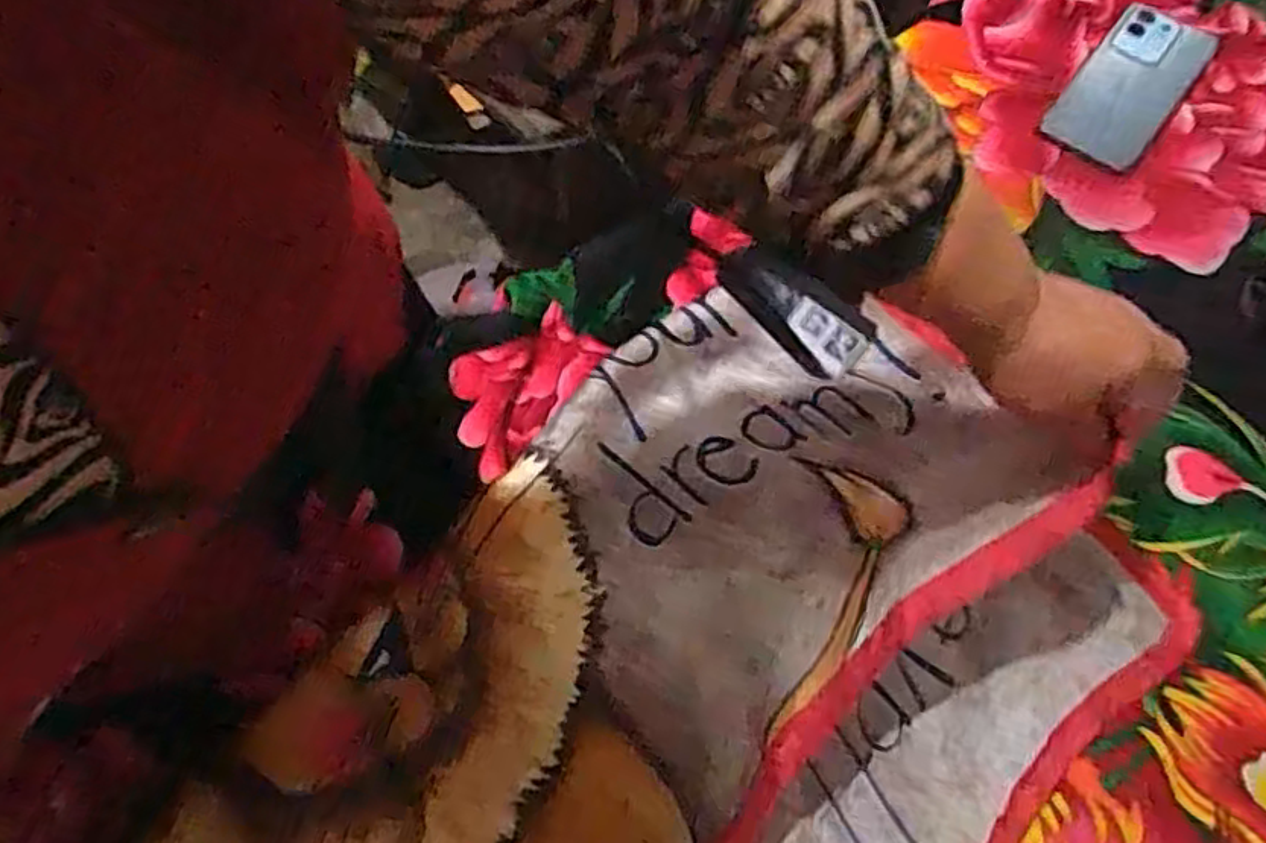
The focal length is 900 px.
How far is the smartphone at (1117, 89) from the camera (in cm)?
71.6
